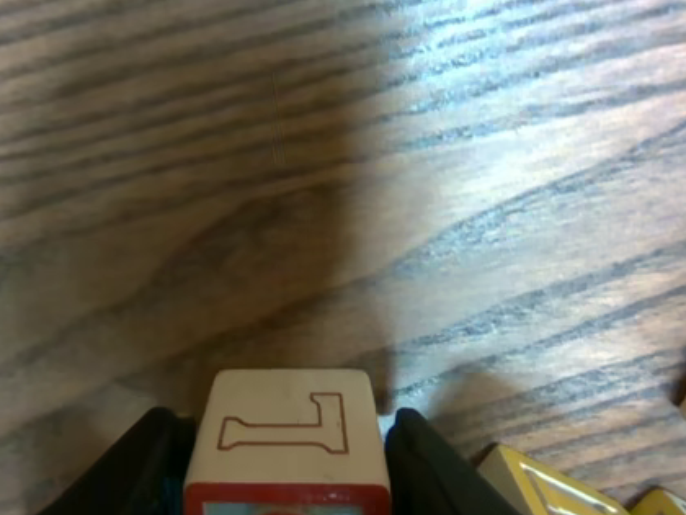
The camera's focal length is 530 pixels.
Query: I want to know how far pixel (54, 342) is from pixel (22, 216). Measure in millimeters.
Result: 26 millimeters
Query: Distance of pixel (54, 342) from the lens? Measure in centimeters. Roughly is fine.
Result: 10 centimeters
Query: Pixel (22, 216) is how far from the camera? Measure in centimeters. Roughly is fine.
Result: 9 centimeters
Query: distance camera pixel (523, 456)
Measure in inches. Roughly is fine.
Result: 4 inches
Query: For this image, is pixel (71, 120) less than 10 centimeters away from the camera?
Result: Yes
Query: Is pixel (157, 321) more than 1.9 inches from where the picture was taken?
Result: Yes
